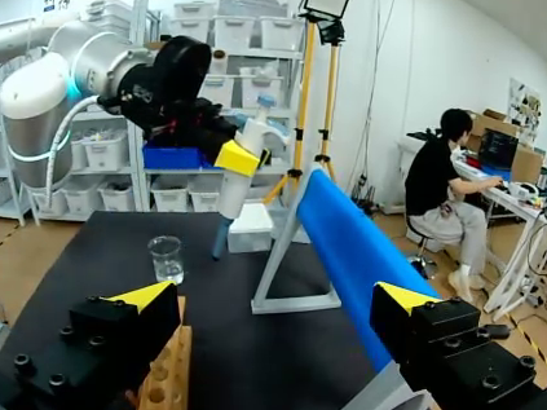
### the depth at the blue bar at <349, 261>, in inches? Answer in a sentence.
Relative to the camera, the blue bar at <349, 261> sits at a depth of 9in.

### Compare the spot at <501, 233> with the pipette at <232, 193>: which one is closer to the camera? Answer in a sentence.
Out of the spot at <501, 233> and the pipette at <232, 193>, closest to the camera is the pipette at <232, 193>.

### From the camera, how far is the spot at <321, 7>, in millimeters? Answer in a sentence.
The distance between the lens and the spot at <321, 7> is 1341mm.

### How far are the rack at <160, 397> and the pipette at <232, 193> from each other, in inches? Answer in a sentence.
The estimated distance from the pipette at <232, 193> to the rack at <160, 397> is 10in.

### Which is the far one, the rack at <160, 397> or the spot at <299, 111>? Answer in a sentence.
Comparing how far the rack at <160, 397> and the spot at <299, 111> are from the camera, the farther is the spot at <299, 111>.

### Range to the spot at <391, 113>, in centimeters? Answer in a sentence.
The distance between the lens and the spot at <391, 113> is 248cm.

